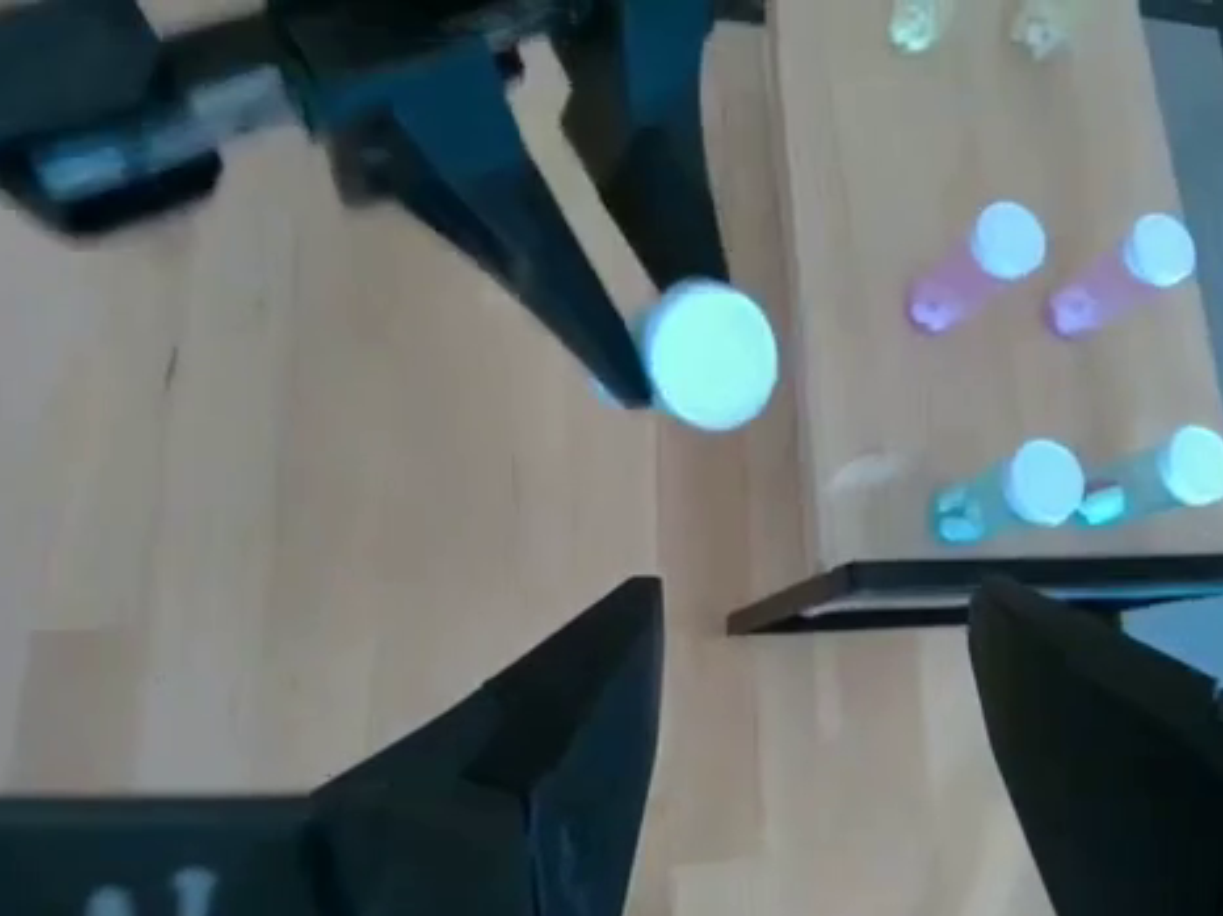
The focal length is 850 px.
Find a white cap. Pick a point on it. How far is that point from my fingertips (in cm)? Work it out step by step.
Where the fingertips would meet: pixel (810, 610), depth ≈ 10.9 cm
White cap: pixel (1006, 245), depth ≈ 29.8 cm
Forward = object depth − fingertip depth = 29.8 − 10.9 = 18.9 cm
Right of the fingertips ≈ 8.7 cm
Down from the fingertips ≈ -9.6 cm
Straight-line distance = √(forward² + right² + down²) = √(18.9² + 8.7² + (-9.6)²) = 22.9 cm
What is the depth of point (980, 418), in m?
0.349
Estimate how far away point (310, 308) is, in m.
0.440
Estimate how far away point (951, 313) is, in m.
0.339
